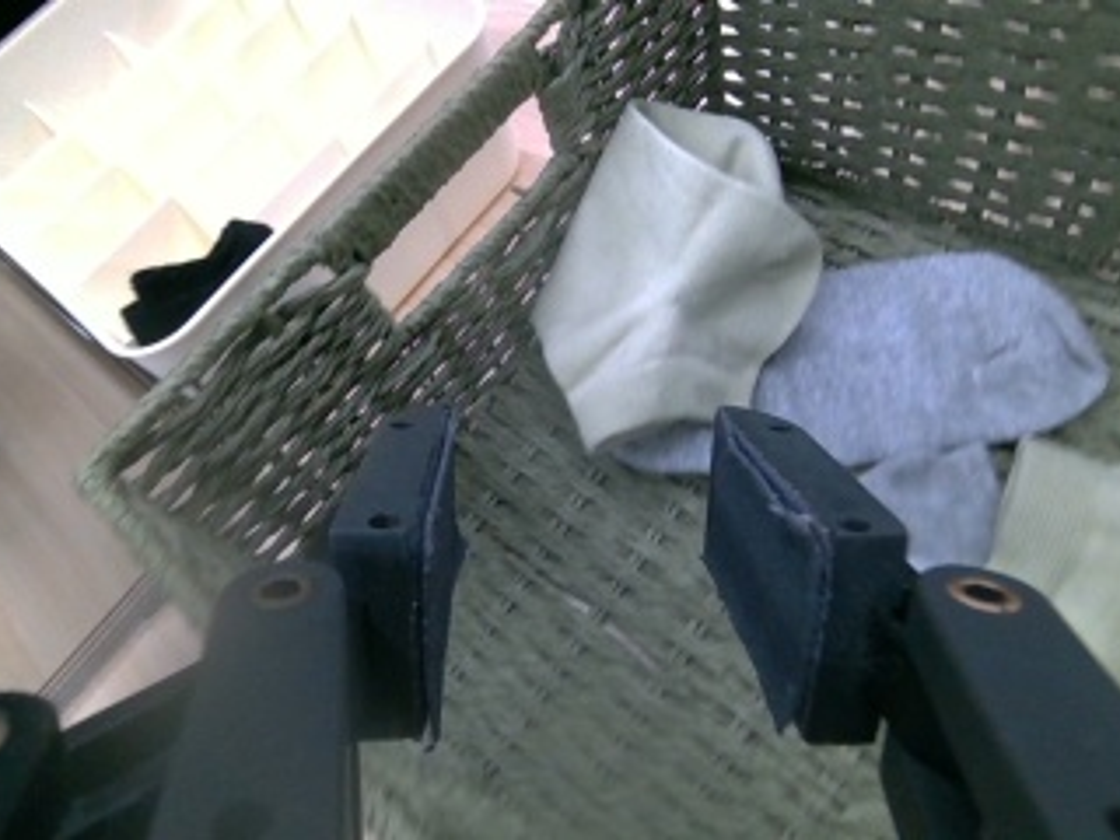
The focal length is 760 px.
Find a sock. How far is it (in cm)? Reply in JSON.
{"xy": [673, 295], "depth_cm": 23.0}
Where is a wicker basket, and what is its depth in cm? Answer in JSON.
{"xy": [1034, 131], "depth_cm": 23.0}
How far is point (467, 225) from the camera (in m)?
0.338
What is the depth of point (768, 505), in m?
0.082
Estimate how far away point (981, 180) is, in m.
0.255
